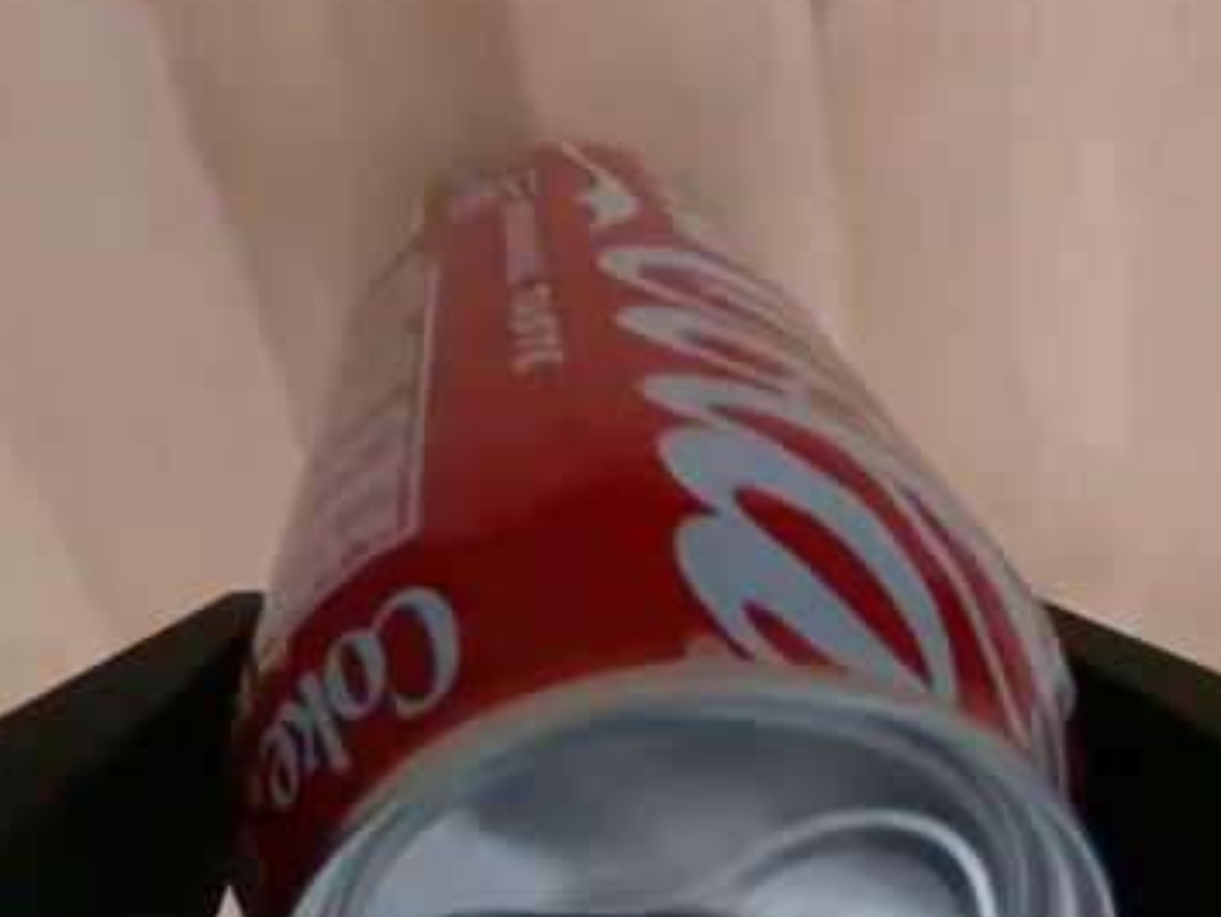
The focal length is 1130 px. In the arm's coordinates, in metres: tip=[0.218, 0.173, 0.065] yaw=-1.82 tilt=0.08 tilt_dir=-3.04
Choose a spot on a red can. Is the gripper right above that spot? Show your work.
Red can: at (660, 742)
Going straight down, the gripper lands at: (638, 628)
Error right in the image ≈ -0.004 m
Error up in the image ≈ 0.019 m (measured parallel to the ground, though from here the point appears below the landing spot)
Image right, in the arm's axes = (cos(yaw), sin(yaw)) = (cos(-1.82), sin(-1.82)) = (-0.247, -0.969)
Image up, in the arm's axes = (-sin(yaw), cos(yaw)) = (0.969, -0.247)
Move = error right · image right + error up · image up = -0.004 · (-0.247, -0.969) + 0.019 · (0.969, -0.247) = (0.019, -0.001) m
Target = tip + move = (0.218, 0.173) + (0.019, -0.001) = (0.237, 0.172) m
Distance to move = √(0.019² + (-0.001)²) = 0.019 m
Lined up (within 0.02 m)? 0.019 < 0.02, so yes
